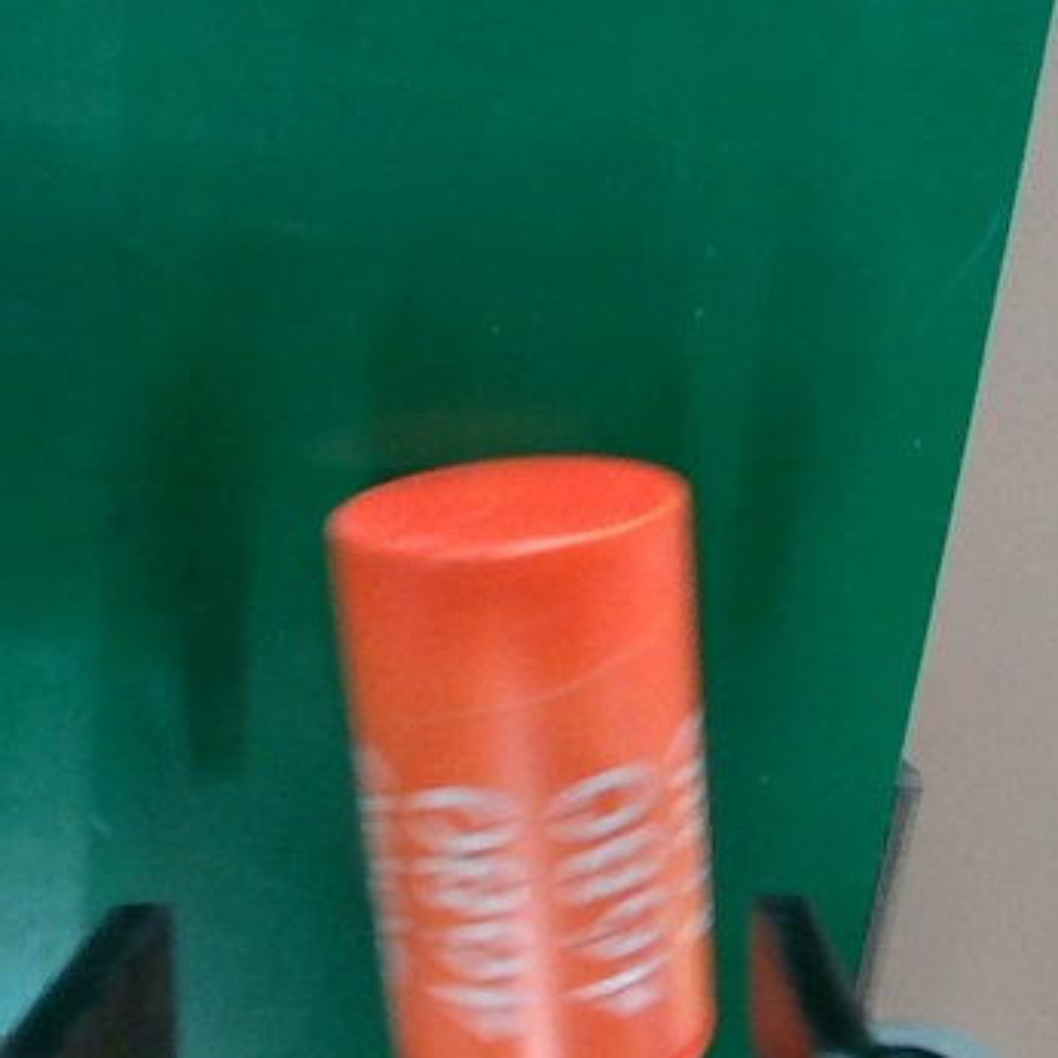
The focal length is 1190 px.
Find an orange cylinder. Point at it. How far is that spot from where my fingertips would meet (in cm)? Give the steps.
Where the fingertips would meet: pixel (467, 944), depth ≈ 16.4 cm
Orange cylinder: pixel (533, 790), depth ≈ 14.7 cm
Ahead = object depth - fingertip depth = 14.7 - 16.4 = -1.7 cm
Right of the fingertips ≈ 0.9 cm
Down from the fingertips ≈ -2.6 cm
Straight-line distance = √(ahead² + right² + down²) = √((-1.7)² + 0.9² + (-2.6)²) = 3.2 cm
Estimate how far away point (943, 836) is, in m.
0.30
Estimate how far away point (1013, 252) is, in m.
0.26
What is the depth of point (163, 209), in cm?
15.4
